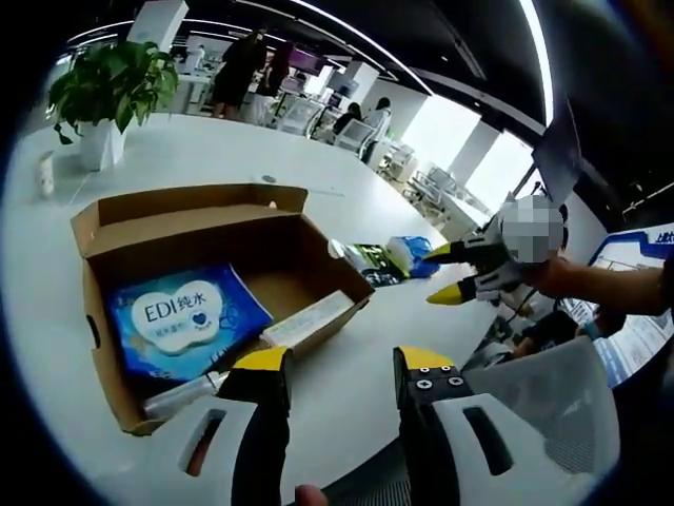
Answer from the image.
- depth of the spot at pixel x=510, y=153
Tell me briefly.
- Relative to the camera, the spot at pixel x=510, y=153 sits at a depth of 3.493 m.
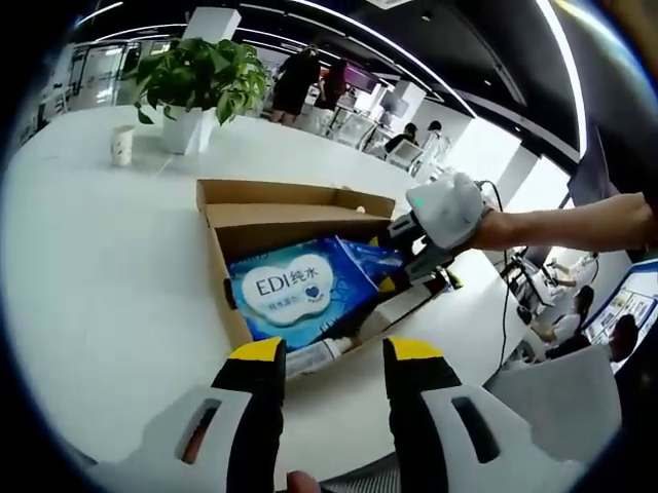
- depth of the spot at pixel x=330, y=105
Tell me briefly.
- Relative to the camera, the spot at pixel x=330, y=105 sits at a depth of 2.474 m.
